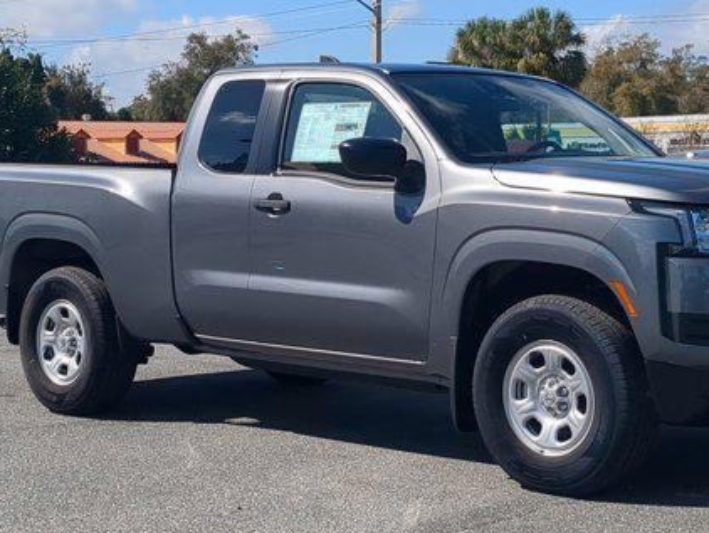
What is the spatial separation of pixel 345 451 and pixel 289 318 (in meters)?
0.76

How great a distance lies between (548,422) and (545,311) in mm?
502

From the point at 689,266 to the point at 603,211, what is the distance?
0.45m

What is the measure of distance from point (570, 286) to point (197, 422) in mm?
2736

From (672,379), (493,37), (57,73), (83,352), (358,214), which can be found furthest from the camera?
(57,73)

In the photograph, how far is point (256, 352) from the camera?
7008 mm

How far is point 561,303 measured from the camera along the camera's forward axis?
5.69 metres

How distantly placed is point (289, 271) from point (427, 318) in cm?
90

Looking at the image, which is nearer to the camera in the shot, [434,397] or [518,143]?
[518,143]

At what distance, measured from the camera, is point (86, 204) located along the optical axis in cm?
765

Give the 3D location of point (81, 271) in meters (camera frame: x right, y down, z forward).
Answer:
(-1.61, 0.03, 7.85)

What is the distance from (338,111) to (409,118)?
22.0 inches

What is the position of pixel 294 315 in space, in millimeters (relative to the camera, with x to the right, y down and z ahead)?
(-300, 245, 6654)

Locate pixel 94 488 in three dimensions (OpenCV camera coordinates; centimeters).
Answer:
(-119, 102, 615)

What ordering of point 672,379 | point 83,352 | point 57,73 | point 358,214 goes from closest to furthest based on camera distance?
1. point 672,379
2. point 358,214
3. point 83,352
4. point 57,73

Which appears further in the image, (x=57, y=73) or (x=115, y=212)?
(x=57, y=73)

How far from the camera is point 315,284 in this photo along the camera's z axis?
6.56 meters

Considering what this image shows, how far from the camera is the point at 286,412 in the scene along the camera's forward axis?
8008mm

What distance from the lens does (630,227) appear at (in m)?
5.37

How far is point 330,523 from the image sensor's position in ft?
17.9

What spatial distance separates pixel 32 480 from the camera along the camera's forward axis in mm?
6338

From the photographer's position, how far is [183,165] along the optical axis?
7277 millimetres

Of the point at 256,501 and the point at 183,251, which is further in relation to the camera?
the point at 183,251
